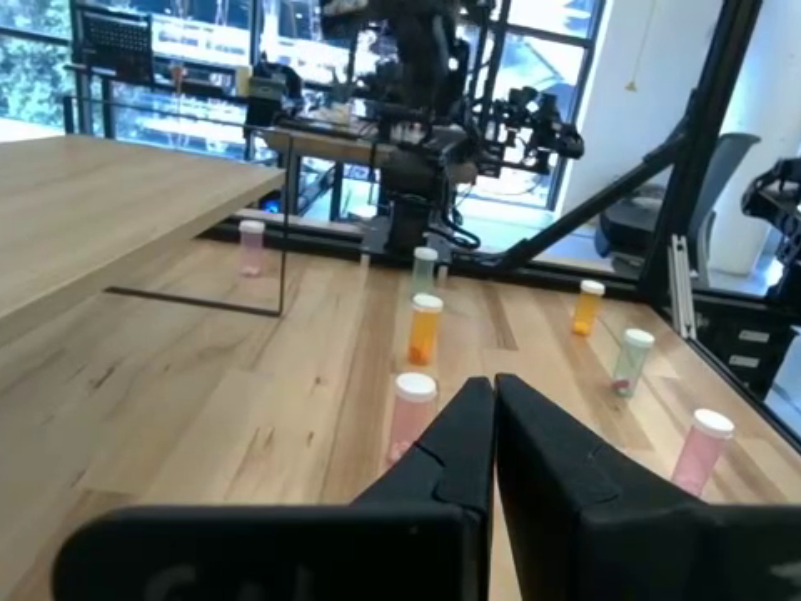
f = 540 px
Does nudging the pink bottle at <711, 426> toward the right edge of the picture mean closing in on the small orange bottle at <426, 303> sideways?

no

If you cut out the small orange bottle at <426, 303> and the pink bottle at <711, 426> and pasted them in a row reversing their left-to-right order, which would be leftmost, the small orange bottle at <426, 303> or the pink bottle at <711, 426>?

the pink bottle

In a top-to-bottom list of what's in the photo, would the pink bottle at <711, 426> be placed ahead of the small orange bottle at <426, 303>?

no

